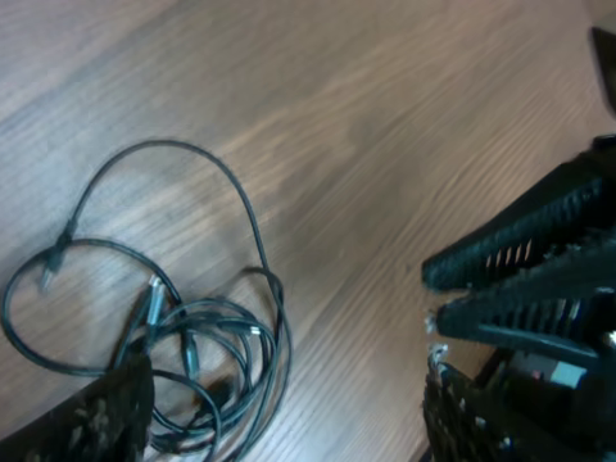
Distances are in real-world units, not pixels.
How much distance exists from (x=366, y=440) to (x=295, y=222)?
0.220m

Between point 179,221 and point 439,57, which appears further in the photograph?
point 439,57

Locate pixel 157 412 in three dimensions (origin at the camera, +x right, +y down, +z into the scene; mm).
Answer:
(-111, 133, 301)

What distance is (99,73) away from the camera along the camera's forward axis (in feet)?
0.978

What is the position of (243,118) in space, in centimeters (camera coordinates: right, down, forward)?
(-5.6, -9.6, 35.5)

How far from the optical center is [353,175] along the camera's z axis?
1.350ft

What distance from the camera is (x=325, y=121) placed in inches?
15.68

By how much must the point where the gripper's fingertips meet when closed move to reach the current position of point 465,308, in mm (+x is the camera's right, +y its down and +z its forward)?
(64, -4, 66)

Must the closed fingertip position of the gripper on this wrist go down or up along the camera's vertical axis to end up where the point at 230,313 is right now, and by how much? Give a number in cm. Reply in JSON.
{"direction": "down", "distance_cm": 3.3}

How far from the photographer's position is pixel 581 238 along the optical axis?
18.0 centimetres

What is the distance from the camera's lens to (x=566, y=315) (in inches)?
6.65

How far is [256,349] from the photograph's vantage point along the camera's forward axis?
0.347 metres

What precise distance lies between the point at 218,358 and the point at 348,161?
8.56 inches

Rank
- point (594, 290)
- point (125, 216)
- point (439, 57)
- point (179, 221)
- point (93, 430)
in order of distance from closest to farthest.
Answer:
1. point (93, 430)
2. point (594, 290)
3. point (125, 216)
4. point (179, 221)
5. point (439, 57)

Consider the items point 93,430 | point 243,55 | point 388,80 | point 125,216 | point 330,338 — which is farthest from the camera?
point 388,80

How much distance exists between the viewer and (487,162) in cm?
51.9

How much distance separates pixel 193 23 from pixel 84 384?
0.288 meters

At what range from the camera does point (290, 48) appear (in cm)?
38.4

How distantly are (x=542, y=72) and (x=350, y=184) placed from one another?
388mm

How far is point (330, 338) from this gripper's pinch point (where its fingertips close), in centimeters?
29.8

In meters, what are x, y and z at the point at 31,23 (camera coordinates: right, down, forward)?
(-0.190, -0.142, 0.278)

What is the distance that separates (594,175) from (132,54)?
1.007ft

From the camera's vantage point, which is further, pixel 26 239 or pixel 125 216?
pixel 125 216

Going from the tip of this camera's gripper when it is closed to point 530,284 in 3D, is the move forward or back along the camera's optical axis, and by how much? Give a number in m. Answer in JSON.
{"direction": "forward", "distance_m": 0.058}

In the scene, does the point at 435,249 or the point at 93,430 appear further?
the point at 435,249

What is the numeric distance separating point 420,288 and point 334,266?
0.113m

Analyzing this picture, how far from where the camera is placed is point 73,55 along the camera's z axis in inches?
11.43
